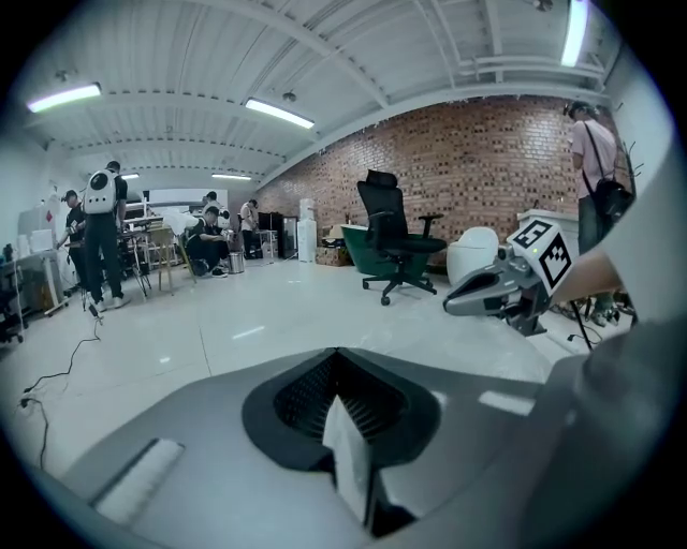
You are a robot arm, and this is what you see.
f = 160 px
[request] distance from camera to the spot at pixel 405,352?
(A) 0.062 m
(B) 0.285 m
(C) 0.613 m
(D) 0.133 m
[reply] C
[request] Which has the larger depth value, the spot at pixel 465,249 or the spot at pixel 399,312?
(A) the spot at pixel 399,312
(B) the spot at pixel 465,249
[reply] B
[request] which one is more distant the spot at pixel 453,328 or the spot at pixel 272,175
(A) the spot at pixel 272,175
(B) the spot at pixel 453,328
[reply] A
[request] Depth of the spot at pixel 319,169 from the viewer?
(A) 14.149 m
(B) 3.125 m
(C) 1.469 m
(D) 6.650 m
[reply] B
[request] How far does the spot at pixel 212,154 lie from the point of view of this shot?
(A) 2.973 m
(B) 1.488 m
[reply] A
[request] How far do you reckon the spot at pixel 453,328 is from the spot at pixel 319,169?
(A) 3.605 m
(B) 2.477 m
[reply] A
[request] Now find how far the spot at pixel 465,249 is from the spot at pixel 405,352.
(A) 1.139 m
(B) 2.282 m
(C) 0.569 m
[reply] A
